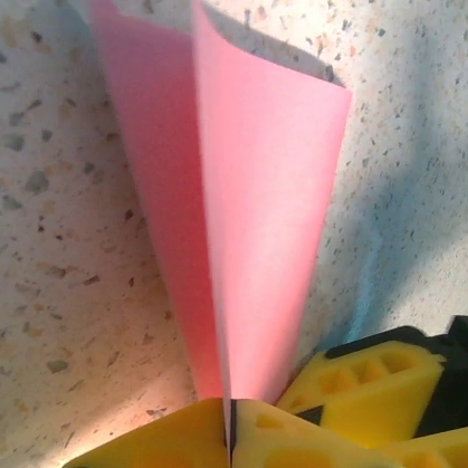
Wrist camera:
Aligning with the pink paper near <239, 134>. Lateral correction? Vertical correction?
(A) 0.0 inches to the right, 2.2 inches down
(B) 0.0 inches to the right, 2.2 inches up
B
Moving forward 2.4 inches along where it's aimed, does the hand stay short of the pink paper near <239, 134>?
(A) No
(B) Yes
A
